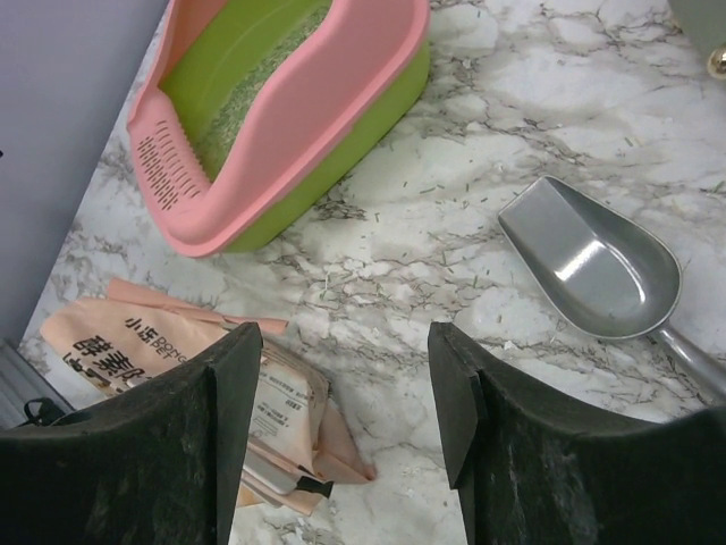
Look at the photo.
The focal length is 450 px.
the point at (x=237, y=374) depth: 0.118 metres
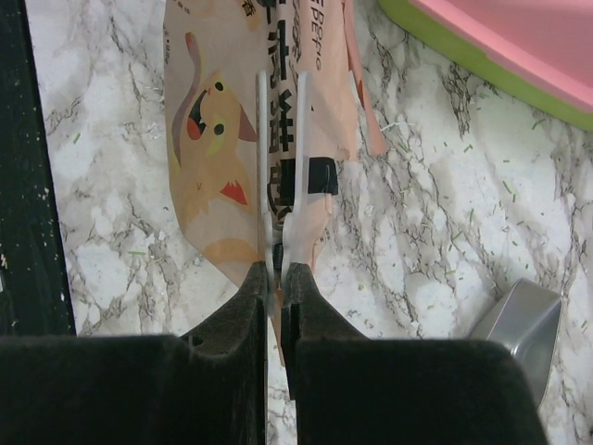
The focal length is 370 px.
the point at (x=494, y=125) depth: 0.358 metres
